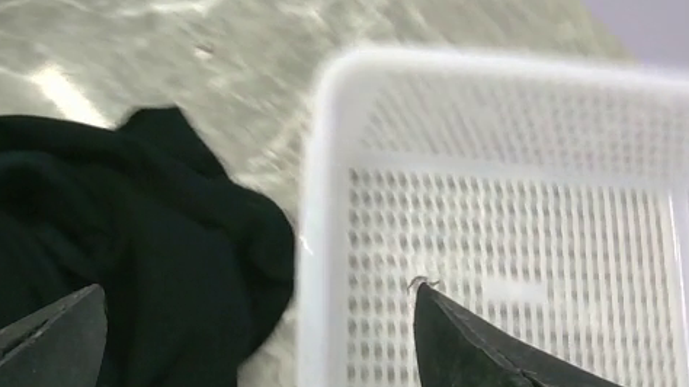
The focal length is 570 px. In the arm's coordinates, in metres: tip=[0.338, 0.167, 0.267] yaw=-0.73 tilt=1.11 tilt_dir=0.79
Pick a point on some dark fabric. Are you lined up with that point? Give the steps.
Dark fabric: pixel (48, 207)
Where the gripper would land if lowered straight down: (236, 338)
Gap right in the image ≈ -0.105 m
Gap up in the image ≈ 0.067 m
Image right, in the arm's axes = (cos(yaw), sin(yaw)) = (cos(-0.73), sin(-0.73)) = (0.745, -0.667)
Image up, in the arm's axes = (-sin(yaw), cos(yaw)) = (0.667, 0.745)
Move = gap right × image right + gap up × image up = -0.105 × (0.745, -0.667) + 0.067 × (0.667, 0.745) = (-0.034, 0.120) m
Goal = tip + move = (0.338, 0.167) + (-0.034, 0.120) = (0.304, 0.287) m
Distance to move = √((-0.034)² + 0.120²) = 0.125 m
Lined up (within 0.02 m)? 0.125 ≥ 0.02, so no
